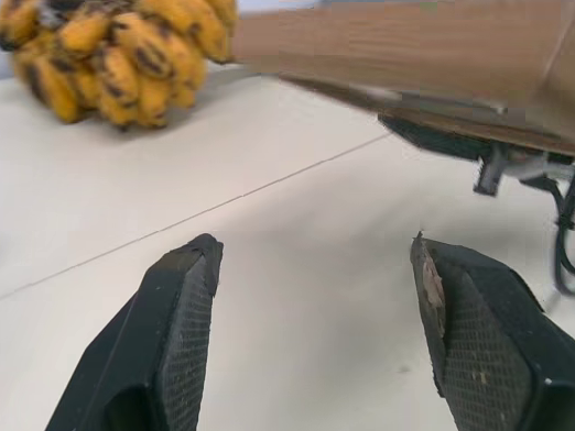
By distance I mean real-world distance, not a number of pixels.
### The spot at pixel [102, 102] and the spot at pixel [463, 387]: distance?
roughly 49.9 cm

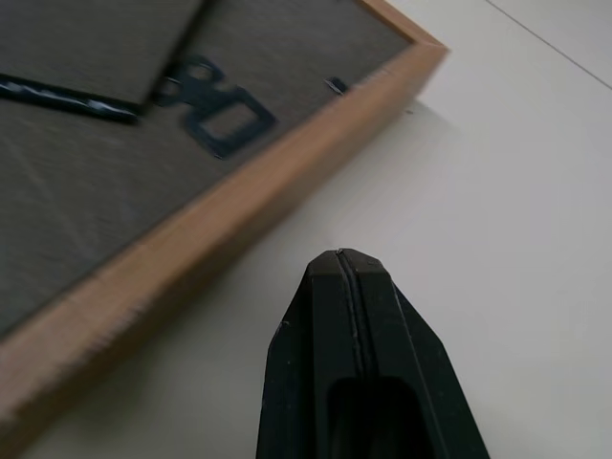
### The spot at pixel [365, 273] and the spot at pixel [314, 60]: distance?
roughly 8.1 cm

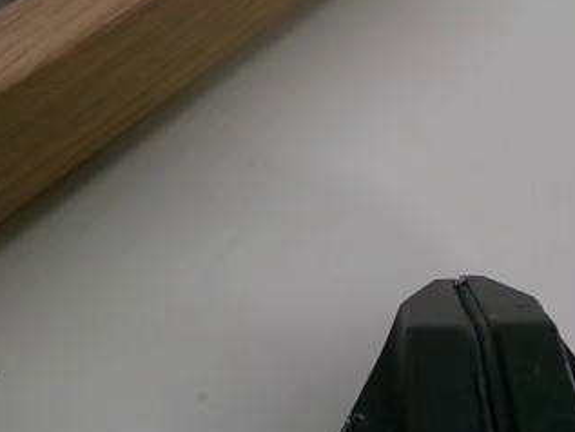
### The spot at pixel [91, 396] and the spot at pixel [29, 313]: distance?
roughly 1.6 cm

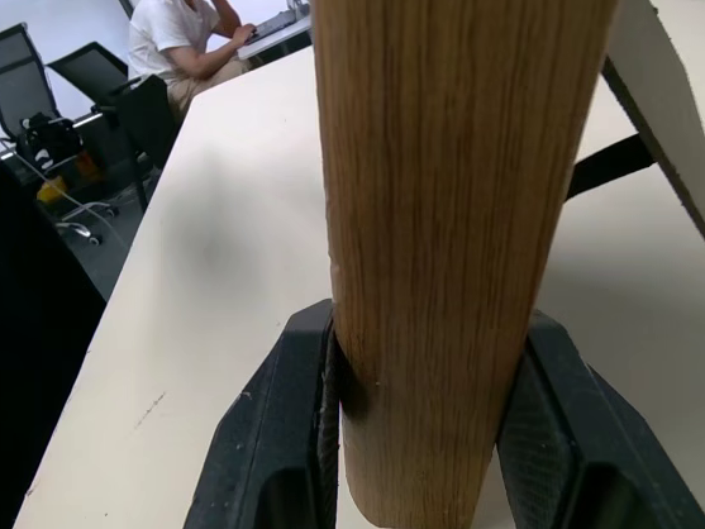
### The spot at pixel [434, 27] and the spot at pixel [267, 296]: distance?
roughly 18.9 cm

